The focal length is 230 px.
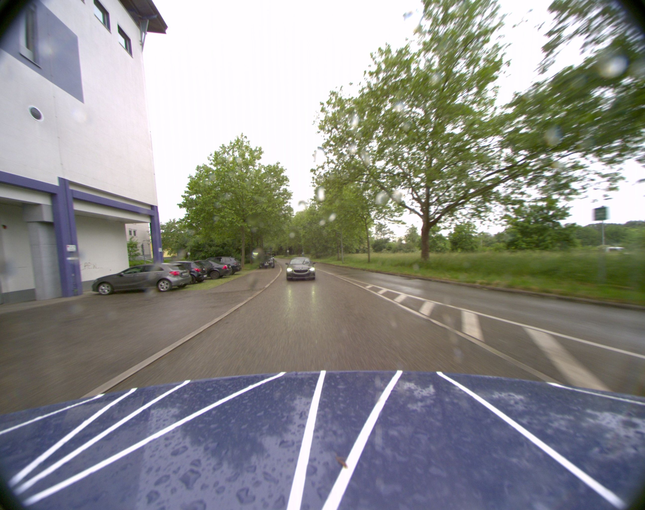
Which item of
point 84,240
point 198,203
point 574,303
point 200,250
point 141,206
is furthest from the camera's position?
point 200,250

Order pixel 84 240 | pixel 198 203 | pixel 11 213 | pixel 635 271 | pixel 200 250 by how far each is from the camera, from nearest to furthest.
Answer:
pixel 635 271 < pixel 11 213 < pixel 84 240 < pixel 198 203 < pixel 200 250

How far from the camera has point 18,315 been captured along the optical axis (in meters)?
8.18

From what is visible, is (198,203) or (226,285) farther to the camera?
(198,203)

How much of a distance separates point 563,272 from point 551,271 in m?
0.70

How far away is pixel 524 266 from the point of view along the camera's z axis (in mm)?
9819

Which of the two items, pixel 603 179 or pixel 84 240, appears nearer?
pixel 603 179

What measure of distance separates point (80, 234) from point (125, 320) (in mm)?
11761

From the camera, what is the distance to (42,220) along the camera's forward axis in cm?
1031

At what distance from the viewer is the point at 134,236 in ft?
129

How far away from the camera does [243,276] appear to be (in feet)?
62.9

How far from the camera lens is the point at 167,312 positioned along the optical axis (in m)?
7.53

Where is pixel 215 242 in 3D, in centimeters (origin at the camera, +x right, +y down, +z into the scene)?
(-1818, -255, 3793)

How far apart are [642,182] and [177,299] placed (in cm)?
1570

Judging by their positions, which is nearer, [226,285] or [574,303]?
[574,303]

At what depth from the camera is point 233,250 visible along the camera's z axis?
4362 centimetres

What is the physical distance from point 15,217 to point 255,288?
38.1ft

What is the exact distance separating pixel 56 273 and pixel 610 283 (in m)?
22.1

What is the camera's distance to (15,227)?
1074 cm

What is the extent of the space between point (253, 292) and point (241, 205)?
1629cm

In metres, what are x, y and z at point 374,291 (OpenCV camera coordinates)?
(2.26, 1.51, 10.01)

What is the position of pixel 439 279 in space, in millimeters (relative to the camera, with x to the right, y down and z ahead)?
(5974, 1145, 11735)

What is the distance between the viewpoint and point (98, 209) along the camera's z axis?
13126 mm
